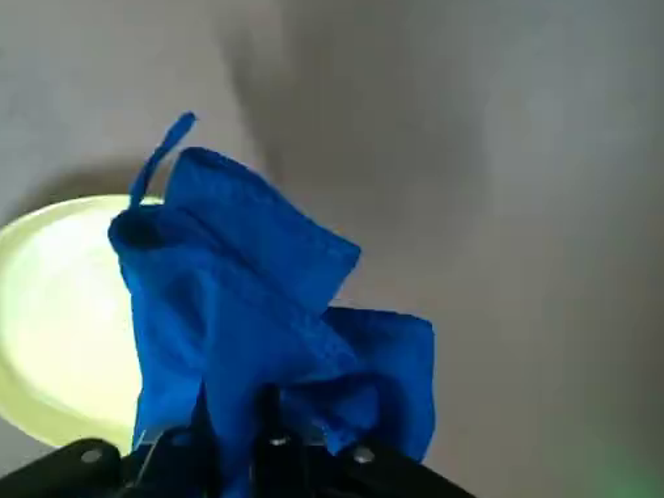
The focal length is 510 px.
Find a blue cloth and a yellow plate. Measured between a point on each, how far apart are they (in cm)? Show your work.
Blue cloth: at (233, 277), depth ≈ 12.0 cm
Yellow plate: at (43, 342), depth ≈ 28.9 cm
Difference across the image ≈ 13.5 cm
Depth difference = 28.9 − 12.0 = 16.9 cm
Distance = √(difference across the image² + depth difference²) = √(13.5² + 16.9²) = 21.6 cm
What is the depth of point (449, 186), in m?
0.264
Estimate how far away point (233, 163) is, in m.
0.136
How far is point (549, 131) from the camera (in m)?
0.254
